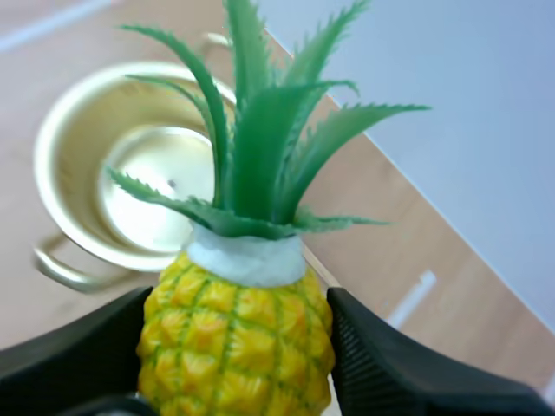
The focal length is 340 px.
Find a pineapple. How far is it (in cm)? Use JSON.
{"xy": [236, 344], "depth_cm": 8.1}
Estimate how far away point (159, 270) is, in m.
0.226
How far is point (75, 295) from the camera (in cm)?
27.2
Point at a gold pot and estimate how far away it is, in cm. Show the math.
Location: (137, 127)
Opposite edges: (122, 64), (124, 277)
Size in the image = √((124 − 122)² + (277 − 64)²) = 213 px
Real size ≈ 17.2 cm
Distance = focal length × real size / size in the image = 340 × 17.2 / 213 = 27.5 cm
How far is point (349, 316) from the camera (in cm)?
9.5
